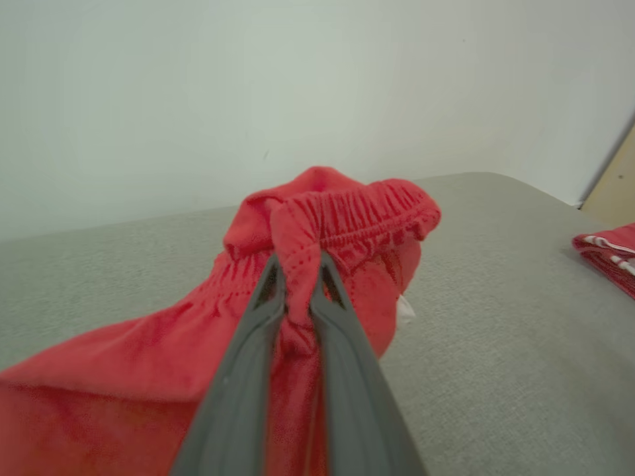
Estimate the real-world distance between point (510, 86) and point (362, 36). I need it in mm. Answer in JSON.

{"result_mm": 395}

Where along the depth axis is point (575, 297), counting from the camera in mm? Answer in JSON.

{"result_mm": 336}

camera-to-point (479, 34) minus camera-to-point (536, 290) in mm? Answer in JSON.

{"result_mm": 250}

